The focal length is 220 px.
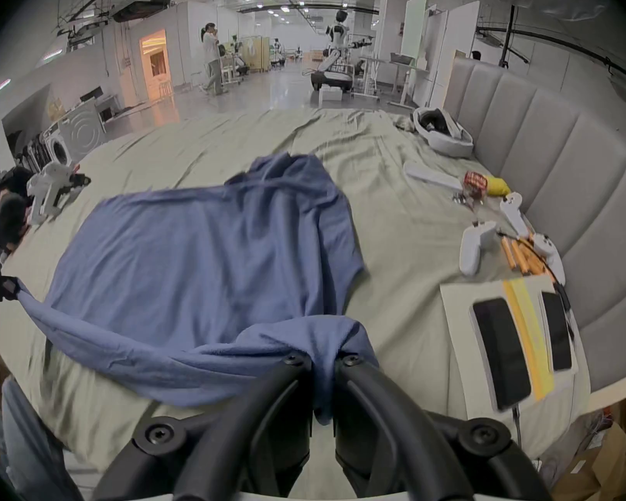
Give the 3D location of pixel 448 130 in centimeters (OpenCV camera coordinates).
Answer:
(44.1, -40.0, 56.8)

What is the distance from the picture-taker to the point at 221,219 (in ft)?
1.146

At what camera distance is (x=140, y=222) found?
35.0 cm

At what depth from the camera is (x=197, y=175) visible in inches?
17.66

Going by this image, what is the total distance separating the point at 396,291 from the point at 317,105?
3.146m

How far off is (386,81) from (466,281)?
5.207 metres

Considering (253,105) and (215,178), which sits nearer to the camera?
(215,178)

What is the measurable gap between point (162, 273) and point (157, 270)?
1.4 cm

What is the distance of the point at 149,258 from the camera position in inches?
11.65

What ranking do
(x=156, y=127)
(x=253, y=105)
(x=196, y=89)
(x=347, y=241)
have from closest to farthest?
(x=347, y=241) → (x=156, y=127) → (x=253, y=105) → (x=196, y=89)

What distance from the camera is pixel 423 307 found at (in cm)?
25.9

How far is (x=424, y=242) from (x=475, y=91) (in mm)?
677

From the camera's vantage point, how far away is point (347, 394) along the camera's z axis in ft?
0.239

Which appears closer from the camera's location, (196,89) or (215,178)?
(215,178)

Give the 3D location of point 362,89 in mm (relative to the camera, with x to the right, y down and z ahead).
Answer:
(875, -2944, 3270)

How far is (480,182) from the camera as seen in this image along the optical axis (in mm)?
438

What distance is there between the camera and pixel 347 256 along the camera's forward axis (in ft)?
0.981

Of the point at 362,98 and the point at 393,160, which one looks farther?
the point at 362,98

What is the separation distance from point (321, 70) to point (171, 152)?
3754 mm

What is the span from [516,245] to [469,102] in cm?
57.9

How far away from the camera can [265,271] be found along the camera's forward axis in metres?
0.291

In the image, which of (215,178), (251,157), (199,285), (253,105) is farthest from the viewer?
(253,105)

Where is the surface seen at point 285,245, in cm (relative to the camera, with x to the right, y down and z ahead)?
(-3.7, -0.6, 30.2)
